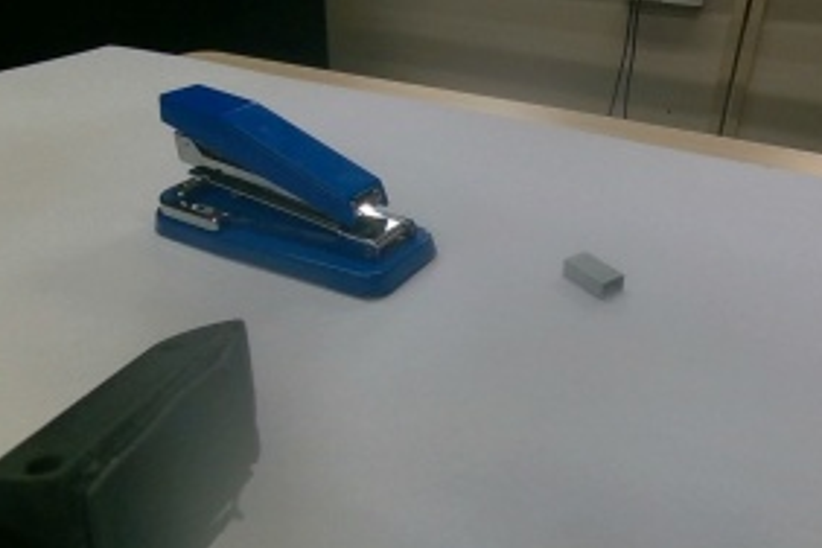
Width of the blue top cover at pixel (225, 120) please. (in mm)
Probably around 24 millimetres.
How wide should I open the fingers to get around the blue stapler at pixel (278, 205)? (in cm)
About 5.9 centimetres across.
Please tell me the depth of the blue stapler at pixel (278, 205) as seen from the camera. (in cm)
That's 27.5 centimetres.
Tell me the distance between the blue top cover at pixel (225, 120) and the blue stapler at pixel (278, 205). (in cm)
Close to 4.1 centimetres.
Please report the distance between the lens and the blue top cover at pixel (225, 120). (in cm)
The camera is 26.8 centimetres from the blue top cover at pixel (225, 120).
